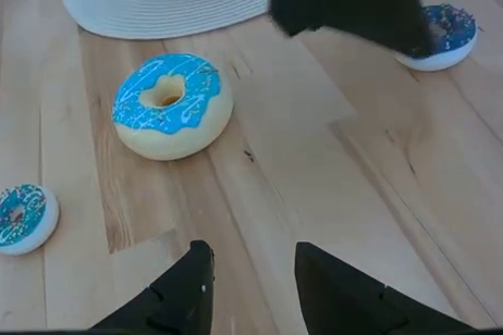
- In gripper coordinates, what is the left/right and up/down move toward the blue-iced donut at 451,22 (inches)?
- 5.2 in to the right / 3.2 in up.
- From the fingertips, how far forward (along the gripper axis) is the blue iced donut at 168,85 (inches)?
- Approx. 6.2 in.
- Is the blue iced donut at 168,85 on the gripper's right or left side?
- Left.
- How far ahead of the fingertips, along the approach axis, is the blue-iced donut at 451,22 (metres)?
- Approx. 0.148 m.
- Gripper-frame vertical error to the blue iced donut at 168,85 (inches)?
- 1.6 in up.
